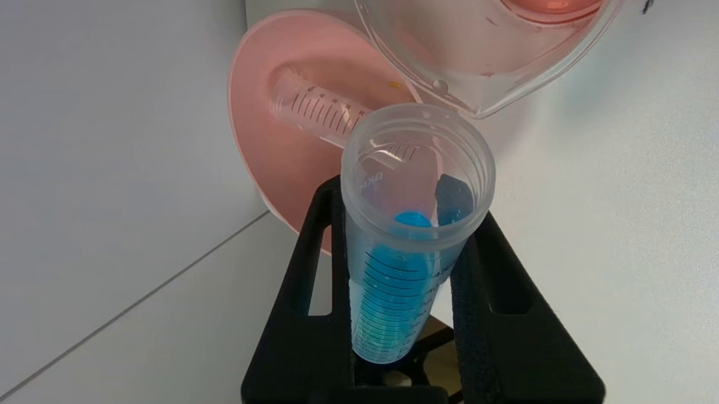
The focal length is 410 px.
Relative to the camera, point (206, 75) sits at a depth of 31.0cm.
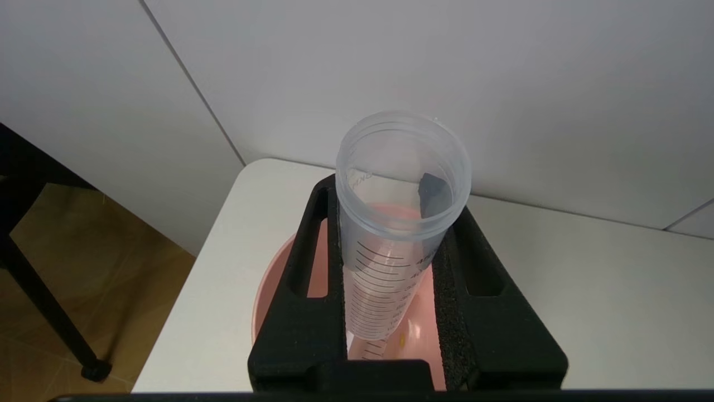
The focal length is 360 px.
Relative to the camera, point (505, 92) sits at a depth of 22.5cm.
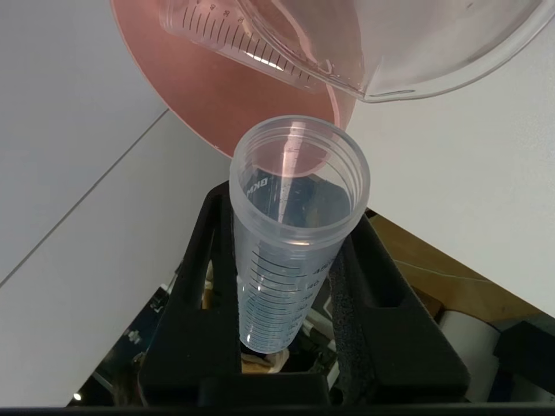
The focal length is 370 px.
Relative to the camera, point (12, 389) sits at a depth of 45.2cm.
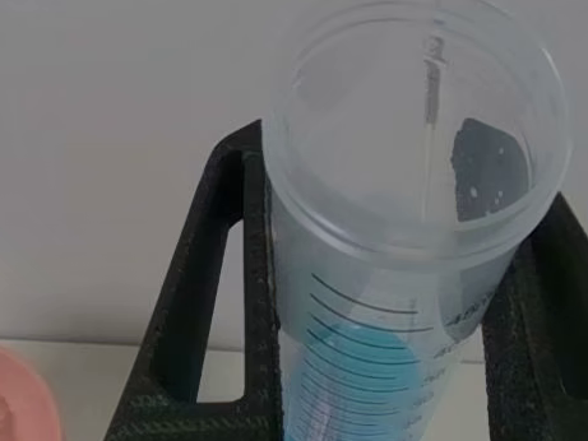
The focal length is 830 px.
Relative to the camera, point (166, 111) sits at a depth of 36.7cm.
